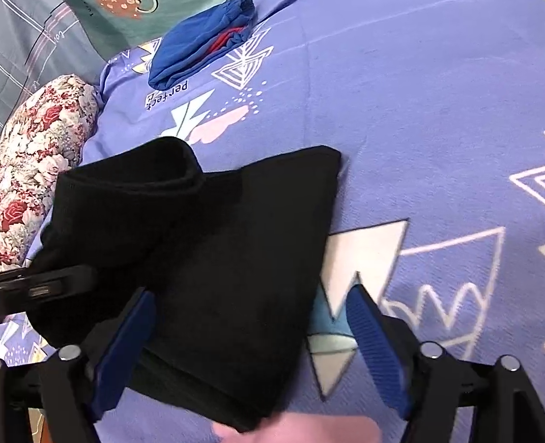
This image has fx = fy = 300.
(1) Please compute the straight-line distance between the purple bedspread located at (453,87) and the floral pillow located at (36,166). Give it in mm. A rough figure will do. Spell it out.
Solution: Seven hundred eighty-five millimetres.
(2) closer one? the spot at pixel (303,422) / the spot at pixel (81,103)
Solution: The spot at pixel (303,422).
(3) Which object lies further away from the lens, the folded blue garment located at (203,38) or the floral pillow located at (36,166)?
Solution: The floral pillow.
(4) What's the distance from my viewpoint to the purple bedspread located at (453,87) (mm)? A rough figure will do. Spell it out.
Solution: Two hundred two millimetres.
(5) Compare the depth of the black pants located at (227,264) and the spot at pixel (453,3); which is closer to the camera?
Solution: The black pants located at (227,264).
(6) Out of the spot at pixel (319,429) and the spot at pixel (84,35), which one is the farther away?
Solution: The spot at pixel (84,35).
